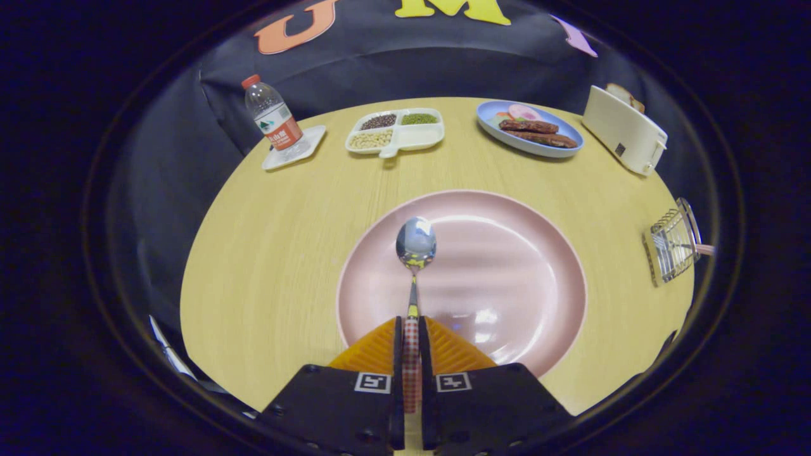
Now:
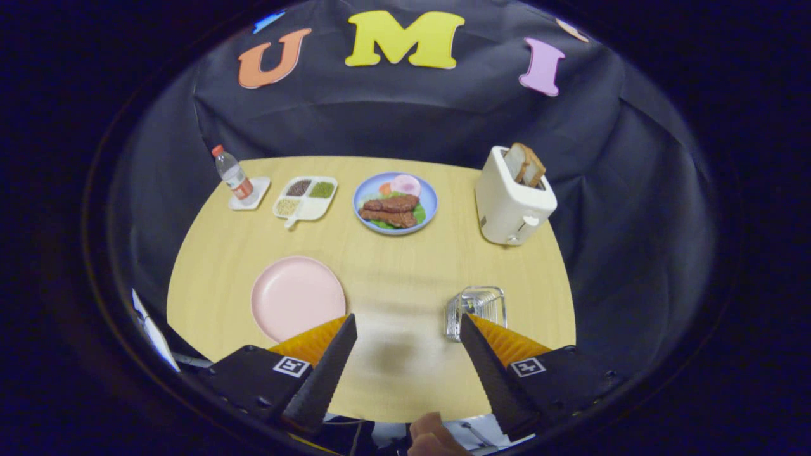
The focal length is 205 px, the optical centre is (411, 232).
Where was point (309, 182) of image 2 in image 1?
[393, 116]
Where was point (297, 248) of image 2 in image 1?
[418, 186]
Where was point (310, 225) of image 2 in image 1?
[422, 157]
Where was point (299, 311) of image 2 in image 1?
[477, 306]
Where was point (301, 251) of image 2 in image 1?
[430, 190]
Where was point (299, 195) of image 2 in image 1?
[386, 126]
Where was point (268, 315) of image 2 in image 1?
hidden
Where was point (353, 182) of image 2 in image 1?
[455, 115]
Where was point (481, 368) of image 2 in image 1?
on the gripper
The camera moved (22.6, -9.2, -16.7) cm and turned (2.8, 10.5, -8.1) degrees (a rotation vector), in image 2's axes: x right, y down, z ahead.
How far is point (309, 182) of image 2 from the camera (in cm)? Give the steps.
In image 1: (393, 116)
Lens distortion: too large to triangulate
Depth by eye: about 50.6 cm
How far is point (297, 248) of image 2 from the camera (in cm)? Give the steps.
In image 1: (418, 186)
Lens distortion: too large to triangulate
Depth by eye: about 40.2 cm
